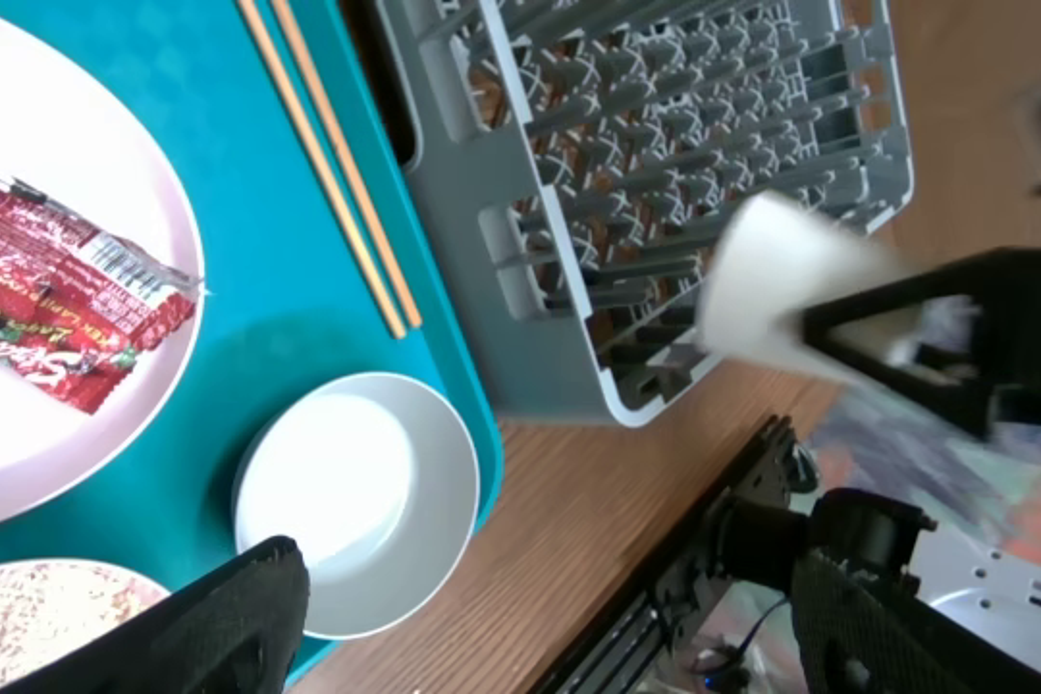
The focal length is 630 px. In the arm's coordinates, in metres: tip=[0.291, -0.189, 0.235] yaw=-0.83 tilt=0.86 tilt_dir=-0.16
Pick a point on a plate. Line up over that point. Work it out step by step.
Plate: pixel (26, 112)
Where the gripper would land: (180, 436)
Gap right in the picture: about -0.057 m
Gap up in the picture: about 0.126 m
Picture right, in the arm's axes = (cos(yaw), sin(yaw)) = (cos(-0.83), sin(-0.83)) = (0.675, -0.738)
Picture up, in the arm's axes = (-sin(yaw), cos(yaw)) = (0.738, 0.675)
Move = gap right * picture right + gap up * picture up = -0.057 * (0.675, -0.738) + 0.126 * (0.738, 0.675) = (0.055, 0.127) m
Goal = tip + move = (0.291, -0.189) + (0.055, 0.127) = (0.346, -0.062) m
Length of the move = sqrt(0.055^2 + 0.127^2) = 0.138 m
Already lined up (within 0.02 m)? 0.138 >= 0.02, so no
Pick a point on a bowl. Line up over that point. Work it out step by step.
Bowl: pixel (355, 482)
Where the gripper would land: (180, 436)
Gap right in the picture: about 0.081 m
Gap up in the picture: about -0.028 m
Picture right, in the arm's axes = (cos(yaw), sin(yaw)) = (cos(-0.83), sin(-0.83)) = (0.675, -0.738)
Picture up, in the arm's axes = (-sin(yaw), cos(yaw)) = (0.738, 0.675)
Move = gap right * picture right + gap up * picture up = 0.081 * (0.675, -0.738) + (-0.028) * (0.738, 0.675) = (0.034, -0.079) m
Goal = tip + move = (0.291, -0.189) + (0.034, -0.079) = (0.325, -0.268) m
Length of the move = sqrt(0.034^2 + (-0.079)^2) = 0.086 m
Already lined up (within 0.02 m)? 0.086 >= 0.02, so no
